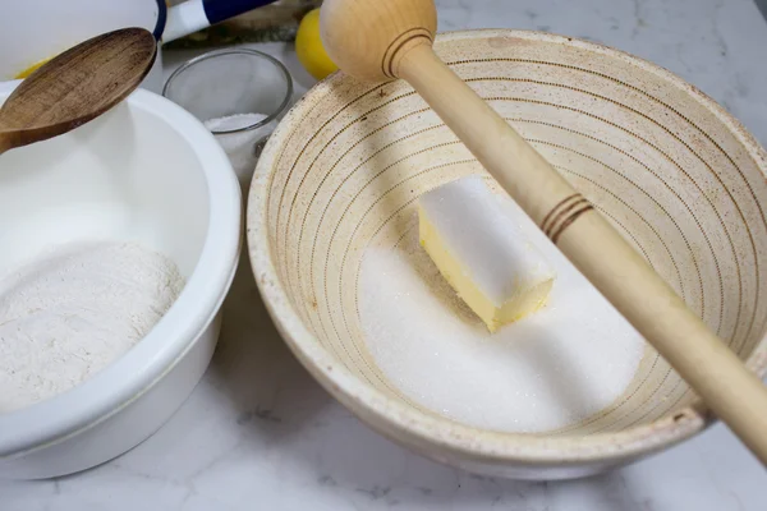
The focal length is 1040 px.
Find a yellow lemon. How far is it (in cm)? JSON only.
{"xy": [312, 47], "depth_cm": 81.9}
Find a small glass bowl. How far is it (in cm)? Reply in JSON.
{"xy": [234, 100], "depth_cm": 86.4}
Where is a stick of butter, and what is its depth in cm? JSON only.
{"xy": [483, 252], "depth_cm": 68.4}
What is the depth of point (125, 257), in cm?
71.9
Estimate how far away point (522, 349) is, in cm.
68.2
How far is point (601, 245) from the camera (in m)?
0.571
